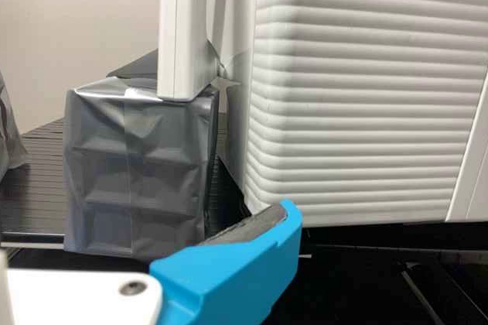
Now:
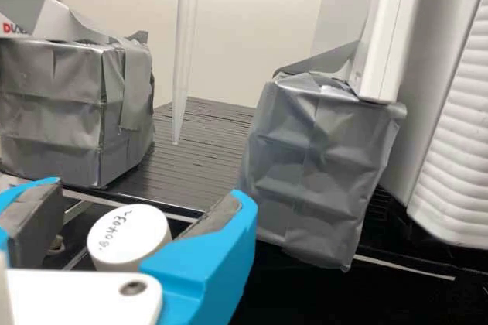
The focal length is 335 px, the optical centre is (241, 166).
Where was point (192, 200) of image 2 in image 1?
[46, 223]
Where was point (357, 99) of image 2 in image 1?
[160, 99]
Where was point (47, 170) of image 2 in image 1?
out of view
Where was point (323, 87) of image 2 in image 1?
[128, 89]
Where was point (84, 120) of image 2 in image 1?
out of view
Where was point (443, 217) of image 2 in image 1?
[260, 203]
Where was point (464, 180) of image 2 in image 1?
[267, 166]
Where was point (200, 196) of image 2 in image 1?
[57, 218]
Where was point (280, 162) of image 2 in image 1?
[104, 173]
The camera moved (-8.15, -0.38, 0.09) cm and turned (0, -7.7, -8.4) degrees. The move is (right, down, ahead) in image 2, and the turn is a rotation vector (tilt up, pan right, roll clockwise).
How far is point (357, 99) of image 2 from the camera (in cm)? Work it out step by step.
In image 1: (160, 99)
Lens distortion: small
Without the rotation = (160, 99) rotated by (0, 7.7, 8.4) degrees = (217, 93)
Disparity in x = 217 - 357 = -140 px
Pixels from centre = 217 - 241 = -24 px
Depth = (focal length * move right - pixels from centre * move ahead) / disparity = (335 * (-8.15) - (-24) * 0.09) / (-140) = (-2730.25 - (-2.16)) / (-140) = -2728.09 / (-140) = 19.5 cm
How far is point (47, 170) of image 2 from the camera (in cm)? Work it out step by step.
In image 1: out of view, so can't triangulate
Estimated depth ≈ 27.9 cm
